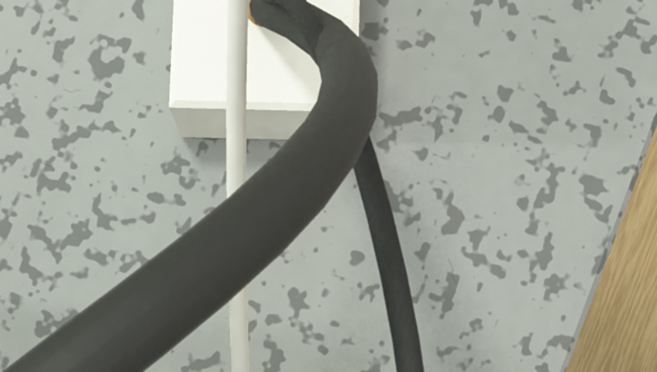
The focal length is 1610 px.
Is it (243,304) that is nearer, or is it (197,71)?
(243,304)

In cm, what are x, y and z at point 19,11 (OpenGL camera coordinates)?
(-10.8, 6.1, -56.5)

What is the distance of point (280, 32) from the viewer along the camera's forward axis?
47.4 cm

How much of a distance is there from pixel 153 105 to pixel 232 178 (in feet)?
0.54

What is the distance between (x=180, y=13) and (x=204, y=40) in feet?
0.04

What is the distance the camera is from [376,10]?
1.853ft

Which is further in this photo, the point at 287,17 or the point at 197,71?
the point at 197,71

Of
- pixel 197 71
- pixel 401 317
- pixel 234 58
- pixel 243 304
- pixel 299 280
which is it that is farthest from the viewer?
pixel 299 280

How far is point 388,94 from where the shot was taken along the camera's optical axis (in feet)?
1.83

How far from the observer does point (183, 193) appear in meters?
0.55

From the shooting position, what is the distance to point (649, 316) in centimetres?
119.8

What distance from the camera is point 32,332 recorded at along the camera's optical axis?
0.54m

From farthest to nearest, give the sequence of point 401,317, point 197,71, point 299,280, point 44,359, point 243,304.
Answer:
point 299,280 > point 197,71 > point 243,304 > point 401,317 > point 44,359

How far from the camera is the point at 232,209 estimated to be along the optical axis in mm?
256

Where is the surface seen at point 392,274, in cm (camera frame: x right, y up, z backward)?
(1.4, -1.9, -34.4)

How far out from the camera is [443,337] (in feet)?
1.78

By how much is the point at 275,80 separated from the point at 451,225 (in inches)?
3.33

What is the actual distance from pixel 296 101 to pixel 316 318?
7.9 cm

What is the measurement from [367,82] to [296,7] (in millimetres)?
95

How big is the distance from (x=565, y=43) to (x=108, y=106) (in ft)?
0.53

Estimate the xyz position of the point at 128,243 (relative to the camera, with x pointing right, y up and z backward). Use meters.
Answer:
(-0.068, -0.020, -0.549)

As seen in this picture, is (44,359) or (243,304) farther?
(243,304)

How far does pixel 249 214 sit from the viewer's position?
25.6cm
